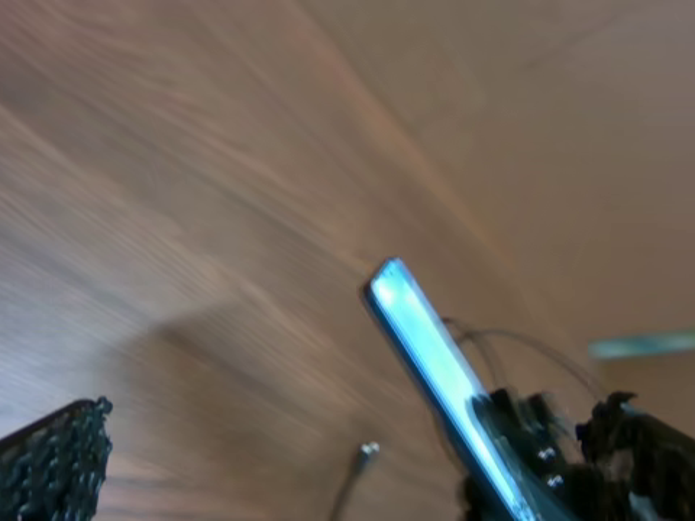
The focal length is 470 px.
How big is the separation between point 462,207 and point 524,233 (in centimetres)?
14.2

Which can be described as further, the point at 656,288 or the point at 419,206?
the point at 656,288

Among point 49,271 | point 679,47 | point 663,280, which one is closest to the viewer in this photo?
point 49,271

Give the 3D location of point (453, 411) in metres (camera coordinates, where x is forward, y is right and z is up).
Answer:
(0.246, 0.055, -0.079)

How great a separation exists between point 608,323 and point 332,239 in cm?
74.4

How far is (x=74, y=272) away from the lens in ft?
0.995

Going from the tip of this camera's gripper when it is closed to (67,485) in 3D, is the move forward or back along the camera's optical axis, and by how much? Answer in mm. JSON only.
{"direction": "back", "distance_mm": 19}

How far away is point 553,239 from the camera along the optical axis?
0.824m

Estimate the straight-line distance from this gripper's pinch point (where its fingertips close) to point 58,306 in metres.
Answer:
0.266

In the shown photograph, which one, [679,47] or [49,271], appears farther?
[679,47]

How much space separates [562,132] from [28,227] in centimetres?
64.3

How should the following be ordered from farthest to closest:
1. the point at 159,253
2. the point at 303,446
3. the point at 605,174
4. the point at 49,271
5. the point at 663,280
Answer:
the point at 663,280
the point at 605,174
the point at 303,446
the point at 159,253
the point at 49,271

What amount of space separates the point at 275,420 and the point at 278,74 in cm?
35.7

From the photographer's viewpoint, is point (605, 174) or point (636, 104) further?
point (605, 174)

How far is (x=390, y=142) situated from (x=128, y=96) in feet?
1.207

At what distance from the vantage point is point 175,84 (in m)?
0.404

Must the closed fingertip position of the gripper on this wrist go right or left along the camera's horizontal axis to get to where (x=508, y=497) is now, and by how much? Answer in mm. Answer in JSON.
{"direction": "right", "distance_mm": 91}

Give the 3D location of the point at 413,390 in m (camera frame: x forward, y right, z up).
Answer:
(0.544, 0.075, -0.149)

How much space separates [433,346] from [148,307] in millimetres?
205

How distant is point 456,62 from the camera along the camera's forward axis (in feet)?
2.007

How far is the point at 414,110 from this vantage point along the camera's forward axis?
677 millimetres

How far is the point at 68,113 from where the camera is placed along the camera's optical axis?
32.7 cm

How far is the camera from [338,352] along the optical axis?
46.7 centimetres

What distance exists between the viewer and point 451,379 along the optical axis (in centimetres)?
25.9

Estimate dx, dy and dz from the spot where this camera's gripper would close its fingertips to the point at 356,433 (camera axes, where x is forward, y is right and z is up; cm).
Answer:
(36.2, 1.2, -13.4)

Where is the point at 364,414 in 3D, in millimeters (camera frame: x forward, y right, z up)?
(471, 16, -154)

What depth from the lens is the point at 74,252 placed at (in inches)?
12.06
